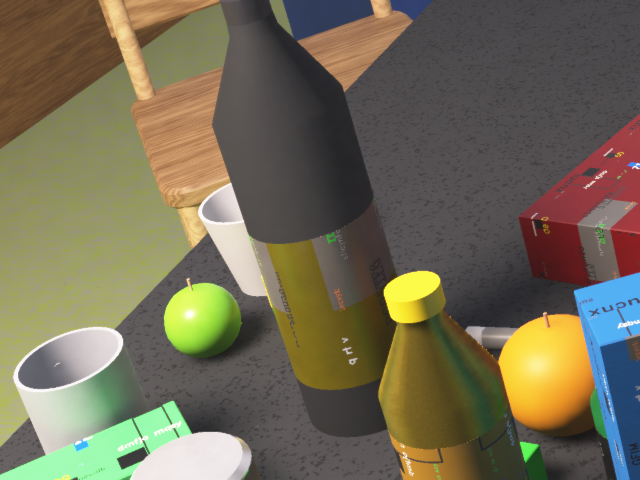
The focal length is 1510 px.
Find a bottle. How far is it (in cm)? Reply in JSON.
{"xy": [307, 217], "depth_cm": 96.2}
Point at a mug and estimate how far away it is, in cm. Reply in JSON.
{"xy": [85, 397], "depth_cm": 98.3}
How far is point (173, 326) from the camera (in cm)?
116.8
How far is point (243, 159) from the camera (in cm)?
95.3
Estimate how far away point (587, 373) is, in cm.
93.2
